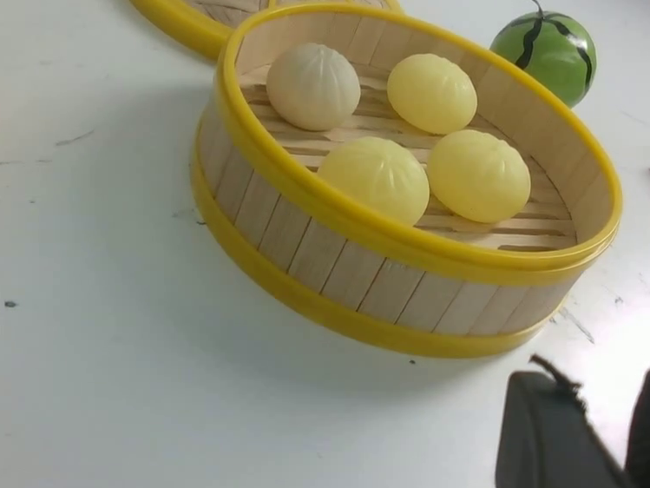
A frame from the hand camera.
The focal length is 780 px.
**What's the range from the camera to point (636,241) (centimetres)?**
approximately 51.8 centimetres

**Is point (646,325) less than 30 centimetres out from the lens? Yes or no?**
no

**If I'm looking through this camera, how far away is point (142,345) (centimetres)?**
approximately 31.9 centimetres

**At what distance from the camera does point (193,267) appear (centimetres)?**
approximately 36.2 centimetres

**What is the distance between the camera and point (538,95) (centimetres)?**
approximately 47.2 centimetres

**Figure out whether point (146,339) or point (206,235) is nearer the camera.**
point (146,339)

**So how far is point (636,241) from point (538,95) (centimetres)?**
approximately 12.3 centimetres

